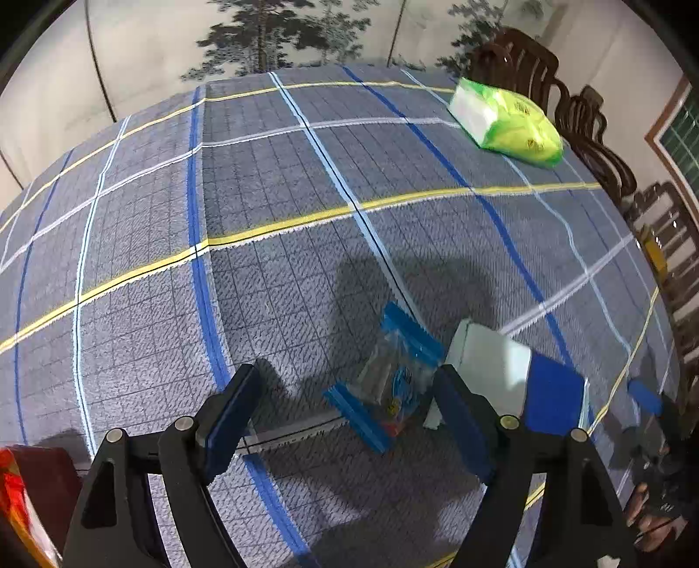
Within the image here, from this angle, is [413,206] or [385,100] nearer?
[413,206]

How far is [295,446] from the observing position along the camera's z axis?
0.108m

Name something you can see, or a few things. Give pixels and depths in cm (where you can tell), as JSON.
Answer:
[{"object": "clear snack packet", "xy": [386, 385]}, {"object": "table", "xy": [262, 175], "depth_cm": 17.0}, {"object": "blue-and-white pouch", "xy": [516, 375], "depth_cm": 11.9}]

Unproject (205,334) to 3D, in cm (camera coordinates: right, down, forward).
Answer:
(-7.3, 1.9, 12.2)

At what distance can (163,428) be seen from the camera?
0.325 ft

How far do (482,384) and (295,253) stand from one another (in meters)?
0.121

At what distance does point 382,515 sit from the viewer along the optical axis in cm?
9.8

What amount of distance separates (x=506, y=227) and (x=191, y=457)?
9.31 inches

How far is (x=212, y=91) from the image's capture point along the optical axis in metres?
0.224

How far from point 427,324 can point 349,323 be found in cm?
4.3

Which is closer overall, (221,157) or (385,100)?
(221,157)

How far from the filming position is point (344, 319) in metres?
0.136

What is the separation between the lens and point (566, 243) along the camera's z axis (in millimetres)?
196

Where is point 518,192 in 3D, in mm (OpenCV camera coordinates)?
(166, -103, 210)

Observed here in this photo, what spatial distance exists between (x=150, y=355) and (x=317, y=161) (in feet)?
0.561

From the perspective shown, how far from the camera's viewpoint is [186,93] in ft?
0.738

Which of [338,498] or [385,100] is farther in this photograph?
[385,100]

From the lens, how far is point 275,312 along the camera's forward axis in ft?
0.435
